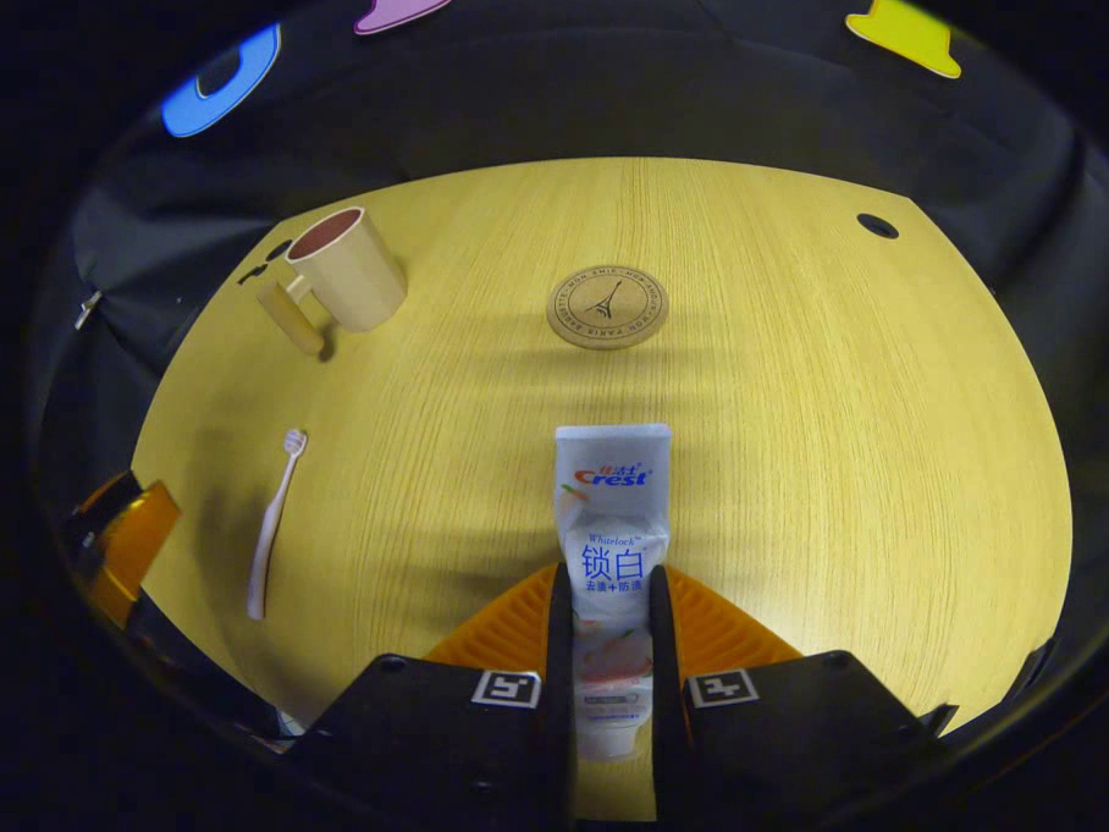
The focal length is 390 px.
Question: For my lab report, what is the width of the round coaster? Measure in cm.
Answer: 9.1 centimeters

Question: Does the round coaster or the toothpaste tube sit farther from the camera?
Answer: the round coaster

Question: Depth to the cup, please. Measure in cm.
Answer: 22.3 centimeters

